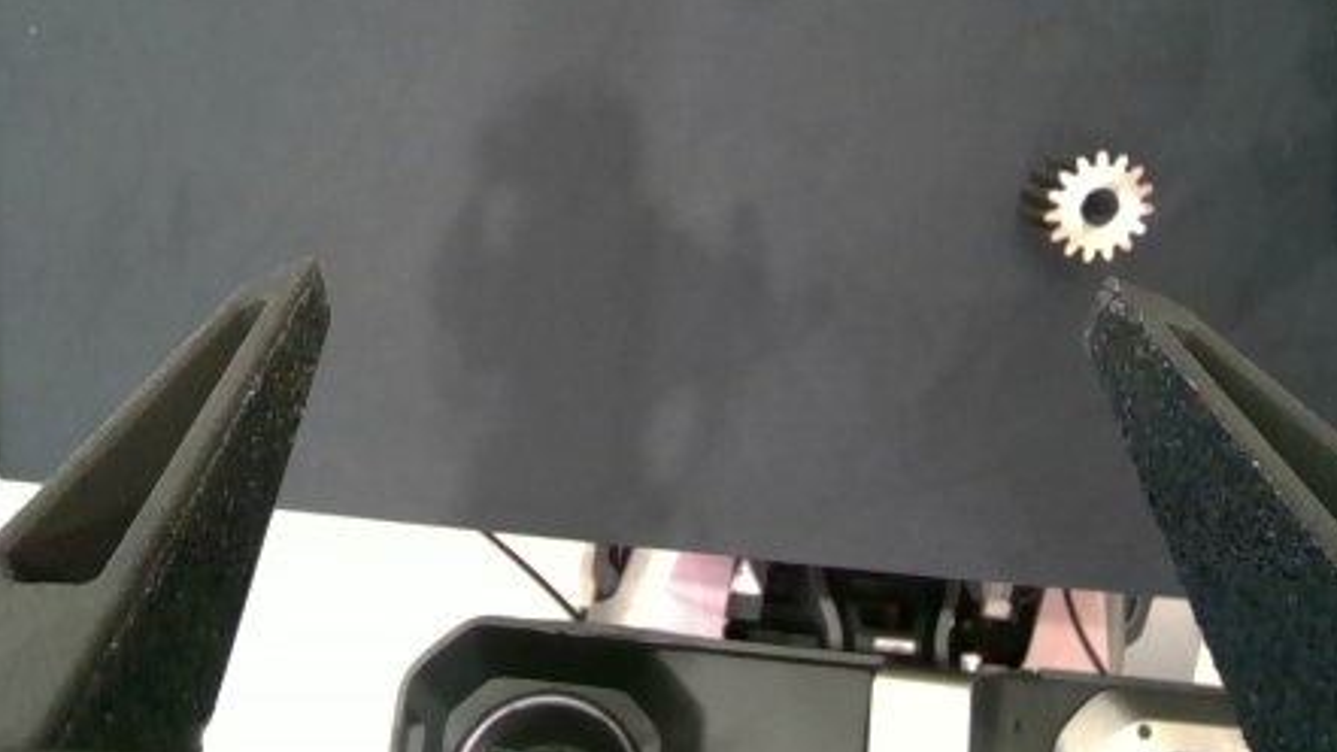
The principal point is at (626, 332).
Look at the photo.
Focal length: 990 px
### How many inches is the smaller gear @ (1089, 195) from the camera along each axis? The axes are x forward, y left, z up; give signed x, y, z.
(15.2, -7.2, 2.1)

